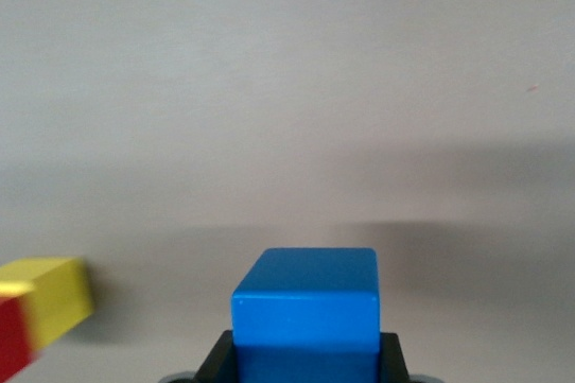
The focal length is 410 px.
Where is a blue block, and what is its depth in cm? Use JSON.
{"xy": [306, 341], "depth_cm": 13.8}
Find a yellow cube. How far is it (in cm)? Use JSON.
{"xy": [55, 305], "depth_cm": 28.8}
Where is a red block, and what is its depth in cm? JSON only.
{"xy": [10, 341], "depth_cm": 25.4}
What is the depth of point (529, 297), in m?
0.29
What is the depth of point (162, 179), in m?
0.30
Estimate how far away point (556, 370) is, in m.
0.30
